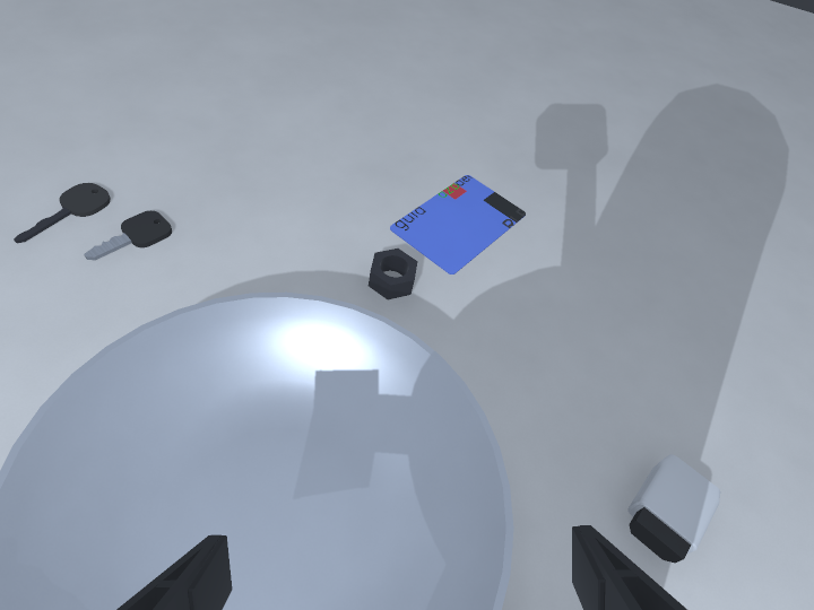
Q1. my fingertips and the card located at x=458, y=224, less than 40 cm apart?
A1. Yes.

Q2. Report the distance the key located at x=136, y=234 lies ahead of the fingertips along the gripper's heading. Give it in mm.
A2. ~167 mm.

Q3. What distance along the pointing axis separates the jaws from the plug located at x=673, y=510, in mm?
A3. ~87 mm.

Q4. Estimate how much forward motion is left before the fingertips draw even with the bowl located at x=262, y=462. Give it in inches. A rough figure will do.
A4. ~3 in.

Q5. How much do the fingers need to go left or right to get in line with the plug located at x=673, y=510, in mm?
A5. Right: 120 mm.

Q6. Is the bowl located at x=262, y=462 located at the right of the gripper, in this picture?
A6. No.

